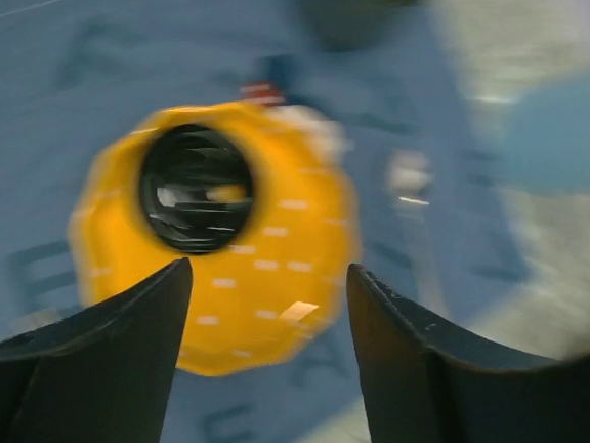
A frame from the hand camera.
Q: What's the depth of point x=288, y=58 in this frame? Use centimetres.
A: Close to 31.2 centimetres.
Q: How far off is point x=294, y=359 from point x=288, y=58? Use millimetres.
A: About 240 millimetres, straight-line.
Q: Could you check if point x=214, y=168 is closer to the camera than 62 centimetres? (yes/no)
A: Yes.
